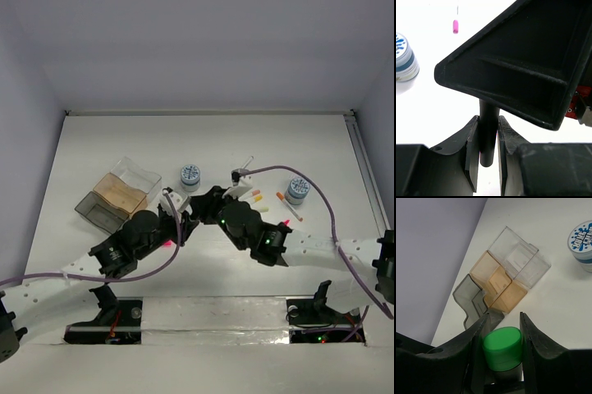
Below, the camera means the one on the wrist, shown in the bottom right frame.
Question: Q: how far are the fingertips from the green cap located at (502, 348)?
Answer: Right now, the green cap located at (502, 348) is 41 mm from the gripper tips.

